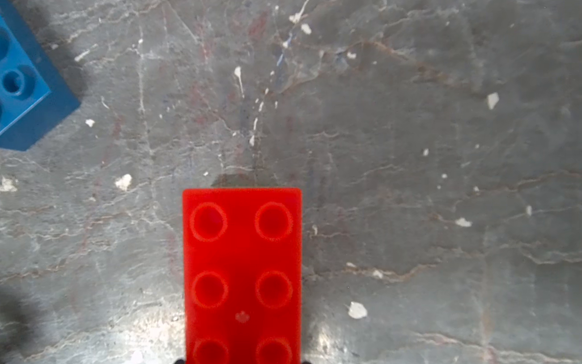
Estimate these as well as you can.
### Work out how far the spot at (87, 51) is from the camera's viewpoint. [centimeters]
11.5

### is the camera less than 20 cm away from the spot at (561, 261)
Yes.

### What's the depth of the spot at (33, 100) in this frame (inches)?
3.8

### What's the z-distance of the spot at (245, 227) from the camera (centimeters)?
7.6

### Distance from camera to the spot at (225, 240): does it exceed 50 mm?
Yes.

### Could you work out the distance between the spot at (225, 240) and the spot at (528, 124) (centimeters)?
12.9

